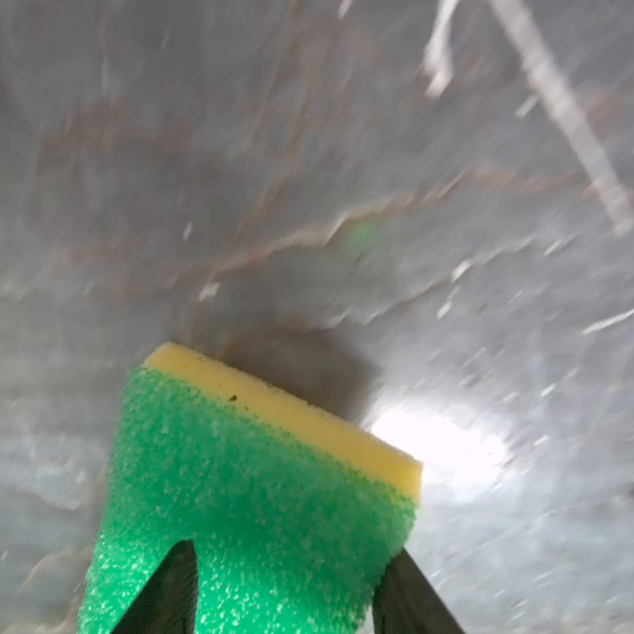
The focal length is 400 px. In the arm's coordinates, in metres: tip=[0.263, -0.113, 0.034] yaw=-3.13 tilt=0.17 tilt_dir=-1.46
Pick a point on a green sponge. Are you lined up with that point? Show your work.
Green sponge: at (245, 468)
Where the gripper would land: (281, 568)
Error right in the picture ~ -0.008 m
Error up in the picture ~ 0.027 m
Picture right, in the arm's axes = (cos(yaw), sin(yaw)) = (cos(-3.13), sin(-3.13)) = (-1.000, -0.012)
Picture up, in the arm's axes = (-sin(yaw), cos(yaw)) = (0.012, -1.000)
Move = error right * picture right + error up * picture up = -0.008 * (-1.000, -0.012) + 0.027 * (0.012, -1.000) = (0.008, -0.027) m
New position = tip + move = (0.263, -0.113) + (0.008, -0.027) = (0.271, -0.140) m
Length of the move = sqrt(0.008**2 + (-0.027)**2) = 0.028 m
Lined up (within 0.02 m)? 0.028 >= 0.02, so no
